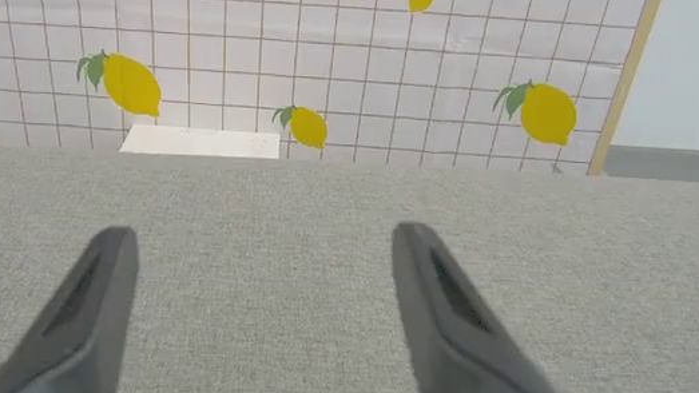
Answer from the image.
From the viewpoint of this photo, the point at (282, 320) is 287 mm away.
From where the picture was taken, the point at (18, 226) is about 327 mm away.
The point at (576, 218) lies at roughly 404 mm from the camera.
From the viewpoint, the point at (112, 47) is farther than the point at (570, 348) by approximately 567 mm.
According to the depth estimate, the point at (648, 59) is 1132 mm from the camera.
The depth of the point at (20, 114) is 906 mm.
